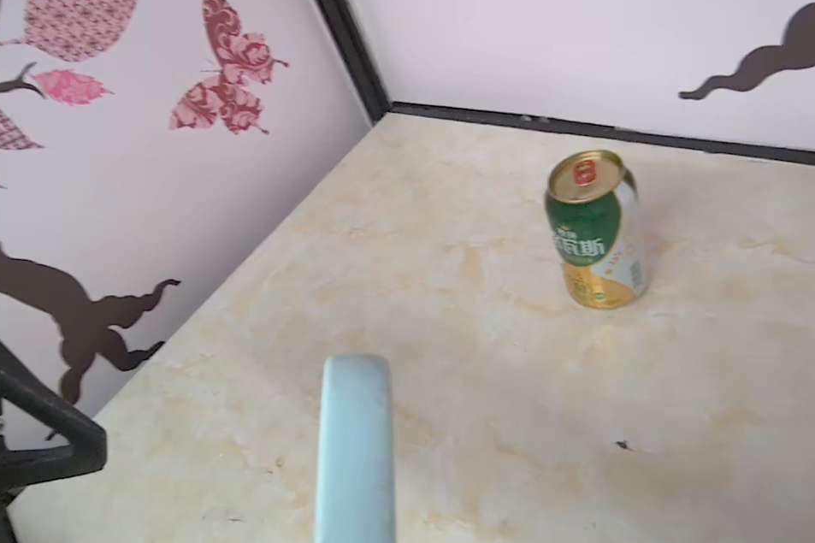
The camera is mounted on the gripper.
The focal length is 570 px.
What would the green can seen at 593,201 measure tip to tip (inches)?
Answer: 4.7 in.
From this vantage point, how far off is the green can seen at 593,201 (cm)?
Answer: 40.9 cm.
